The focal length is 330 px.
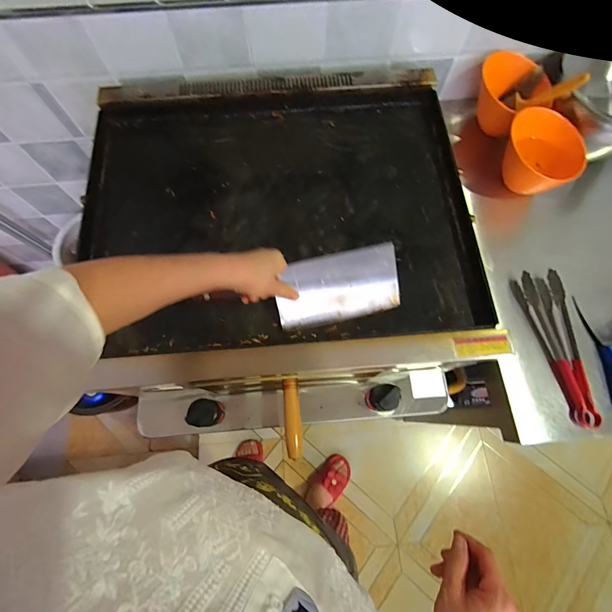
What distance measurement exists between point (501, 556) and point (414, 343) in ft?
3.907

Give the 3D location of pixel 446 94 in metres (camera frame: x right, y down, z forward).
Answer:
(0.346, -0.521, 0.807)

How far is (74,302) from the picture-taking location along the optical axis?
0.290 m

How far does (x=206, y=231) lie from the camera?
576mm

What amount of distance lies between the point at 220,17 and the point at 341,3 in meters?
0.232

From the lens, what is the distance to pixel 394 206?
592mm

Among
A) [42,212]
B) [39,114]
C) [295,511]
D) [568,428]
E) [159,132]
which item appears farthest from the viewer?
[42,212]

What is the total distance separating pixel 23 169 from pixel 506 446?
183.4cm

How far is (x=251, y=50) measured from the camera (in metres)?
0.680

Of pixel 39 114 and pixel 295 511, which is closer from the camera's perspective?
pixel 295 511

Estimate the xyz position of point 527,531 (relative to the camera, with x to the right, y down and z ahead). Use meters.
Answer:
(0.797, 0.812, 1.182)

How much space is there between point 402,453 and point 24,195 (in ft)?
5.041

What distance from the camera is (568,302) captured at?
2.116ft

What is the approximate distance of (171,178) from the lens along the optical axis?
61.1cm

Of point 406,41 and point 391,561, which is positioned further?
point 391,561

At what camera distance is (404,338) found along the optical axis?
19.70 inches

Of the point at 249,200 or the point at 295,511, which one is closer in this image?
the point at 295,511

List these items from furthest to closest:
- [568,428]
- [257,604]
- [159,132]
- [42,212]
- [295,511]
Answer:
[42,212] > [159,132] > [568,428] > [295,511] > [257,604]

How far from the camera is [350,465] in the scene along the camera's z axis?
4.032ft

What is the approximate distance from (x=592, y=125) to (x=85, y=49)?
103.1 cm

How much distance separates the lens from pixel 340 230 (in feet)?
1.897

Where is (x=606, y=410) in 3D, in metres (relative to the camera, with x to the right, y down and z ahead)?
(0.530, 0.185, 0.578)

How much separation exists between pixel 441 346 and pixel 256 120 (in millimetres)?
546
